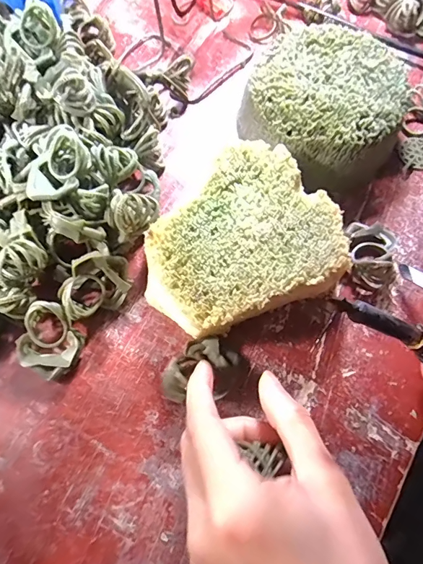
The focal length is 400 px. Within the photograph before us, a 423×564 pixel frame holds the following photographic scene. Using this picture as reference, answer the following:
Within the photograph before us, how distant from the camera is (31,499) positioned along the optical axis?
21.1 centimetres

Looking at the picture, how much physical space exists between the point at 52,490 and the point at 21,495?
0.02 m

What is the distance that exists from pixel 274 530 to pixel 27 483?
13.9cm

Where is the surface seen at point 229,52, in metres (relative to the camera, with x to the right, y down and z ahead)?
(0.014, -0.184, 0.324)

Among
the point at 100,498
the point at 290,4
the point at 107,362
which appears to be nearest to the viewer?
the point at 100,498

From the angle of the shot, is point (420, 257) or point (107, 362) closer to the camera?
point (107, 362)

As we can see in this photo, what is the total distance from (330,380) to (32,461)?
17.1 centimetres

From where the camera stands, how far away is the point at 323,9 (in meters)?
0.33

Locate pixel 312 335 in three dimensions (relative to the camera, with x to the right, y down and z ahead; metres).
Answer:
(0.061, 0.032, 0.244)

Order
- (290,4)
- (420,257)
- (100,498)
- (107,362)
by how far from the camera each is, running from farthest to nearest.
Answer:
1. (290,4)
2. (420,257)
3. (107,362)
4. (100,498)

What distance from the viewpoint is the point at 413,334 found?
18.0 cm

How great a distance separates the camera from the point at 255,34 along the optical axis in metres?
0.33

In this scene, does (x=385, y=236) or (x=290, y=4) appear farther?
(x=290, y=4)

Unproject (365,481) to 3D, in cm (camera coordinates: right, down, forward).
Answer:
(8.2, 10.6, 21.5)

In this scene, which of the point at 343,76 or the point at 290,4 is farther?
the point at 290,4

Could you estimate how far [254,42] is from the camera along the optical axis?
1.076 ft

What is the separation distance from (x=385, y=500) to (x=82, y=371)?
0.18 meters

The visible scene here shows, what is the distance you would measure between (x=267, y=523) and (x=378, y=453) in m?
0.10

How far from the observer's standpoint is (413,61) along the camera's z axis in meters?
0.32

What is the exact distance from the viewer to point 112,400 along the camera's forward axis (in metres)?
0.23

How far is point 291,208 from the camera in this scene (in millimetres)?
227

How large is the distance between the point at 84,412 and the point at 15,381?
46 millimetres

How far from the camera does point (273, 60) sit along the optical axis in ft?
0.88
